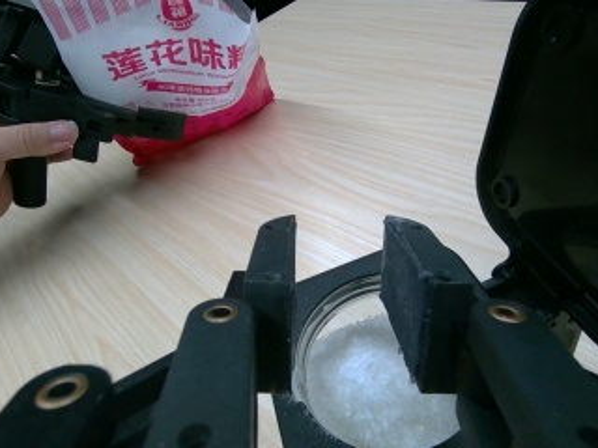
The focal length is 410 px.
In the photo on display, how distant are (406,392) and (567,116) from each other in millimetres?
90

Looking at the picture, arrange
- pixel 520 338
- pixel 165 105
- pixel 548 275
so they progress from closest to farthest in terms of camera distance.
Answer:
pixel 520 338, pixel 548 275, pixel 165 105

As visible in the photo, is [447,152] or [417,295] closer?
[417,295]

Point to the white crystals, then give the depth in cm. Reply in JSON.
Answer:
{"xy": [369, 383], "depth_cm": 12.9}

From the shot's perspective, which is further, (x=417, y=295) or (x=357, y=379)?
(x=357, y=379)

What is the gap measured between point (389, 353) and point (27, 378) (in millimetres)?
236

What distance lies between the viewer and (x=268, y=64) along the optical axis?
0.49m

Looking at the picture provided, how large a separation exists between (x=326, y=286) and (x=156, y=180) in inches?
10.80

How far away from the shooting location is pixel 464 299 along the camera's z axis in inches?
2.93

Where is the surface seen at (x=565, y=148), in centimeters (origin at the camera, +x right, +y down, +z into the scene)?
(6.7, -1.9, 10.0)

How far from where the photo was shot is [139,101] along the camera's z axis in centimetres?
31.0

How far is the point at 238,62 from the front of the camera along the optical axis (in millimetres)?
321

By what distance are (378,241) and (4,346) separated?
0.26m

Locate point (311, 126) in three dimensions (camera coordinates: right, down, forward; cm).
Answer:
(1.1, -9.0, 37.1)

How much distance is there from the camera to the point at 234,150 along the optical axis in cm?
37.4

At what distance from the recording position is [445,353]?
77 mm

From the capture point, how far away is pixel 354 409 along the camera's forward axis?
125 millimetres

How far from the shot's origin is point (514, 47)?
0.10m

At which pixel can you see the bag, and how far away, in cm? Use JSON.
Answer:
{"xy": [176, 71], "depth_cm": 30.3}
